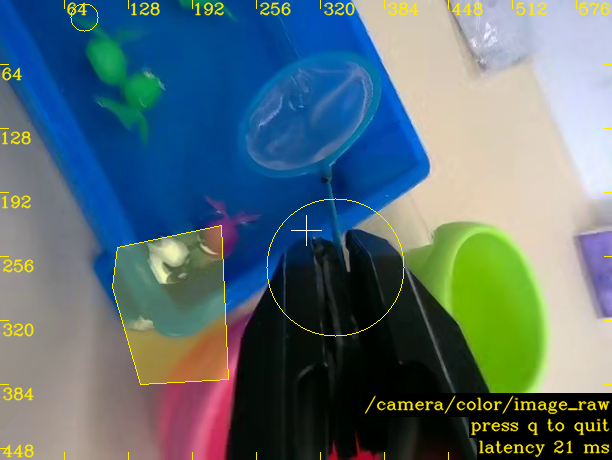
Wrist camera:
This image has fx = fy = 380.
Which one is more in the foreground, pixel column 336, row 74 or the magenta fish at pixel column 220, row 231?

pixel column 336, row 74

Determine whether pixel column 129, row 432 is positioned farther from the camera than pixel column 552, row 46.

No

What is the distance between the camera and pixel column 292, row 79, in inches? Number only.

8

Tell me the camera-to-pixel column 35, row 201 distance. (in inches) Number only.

7

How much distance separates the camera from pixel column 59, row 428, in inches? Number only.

7

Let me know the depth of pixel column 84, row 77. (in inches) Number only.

8

